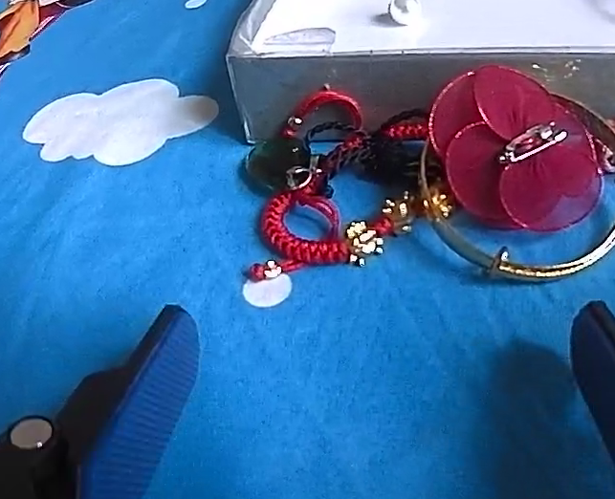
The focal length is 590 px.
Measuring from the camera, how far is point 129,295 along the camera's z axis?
15.6 centimetres

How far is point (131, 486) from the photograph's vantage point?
0.287ft

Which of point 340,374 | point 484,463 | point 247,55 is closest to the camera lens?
point 484,463

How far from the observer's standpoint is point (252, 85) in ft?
0.59

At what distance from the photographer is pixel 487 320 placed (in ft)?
0.44

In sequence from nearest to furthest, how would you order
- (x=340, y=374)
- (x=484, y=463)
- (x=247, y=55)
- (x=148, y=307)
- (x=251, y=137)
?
(x=484, y=463) < (x=340, y=374) < (x=148, y=307) < (x=247, y=55) < (x=251, y=137)

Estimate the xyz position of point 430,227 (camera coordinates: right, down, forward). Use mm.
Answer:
(34, -6, 159)

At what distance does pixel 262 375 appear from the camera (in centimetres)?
13.4

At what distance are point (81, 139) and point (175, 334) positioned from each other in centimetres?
13.5

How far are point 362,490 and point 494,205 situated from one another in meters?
0.08

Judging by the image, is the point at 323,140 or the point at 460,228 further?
the point at 323,140

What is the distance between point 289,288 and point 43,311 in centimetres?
7.1

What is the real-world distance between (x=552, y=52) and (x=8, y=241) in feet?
0.60

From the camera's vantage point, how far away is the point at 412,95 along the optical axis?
0.17 metres

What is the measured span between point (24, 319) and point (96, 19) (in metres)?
0.22

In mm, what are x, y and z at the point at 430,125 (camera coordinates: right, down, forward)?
(32, -32, 147)

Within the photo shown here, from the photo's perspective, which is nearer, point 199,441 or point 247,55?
point 199,441

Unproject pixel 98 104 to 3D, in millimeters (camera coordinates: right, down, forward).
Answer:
(-91, -59, 236)

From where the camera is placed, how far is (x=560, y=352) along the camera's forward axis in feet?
0.41

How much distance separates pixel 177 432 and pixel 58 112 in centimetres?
16.8

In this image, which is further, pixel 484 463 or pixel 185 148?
pixel 185 148

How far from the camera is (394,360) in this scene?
13.1cm

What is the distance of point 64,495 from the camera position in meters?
0.07
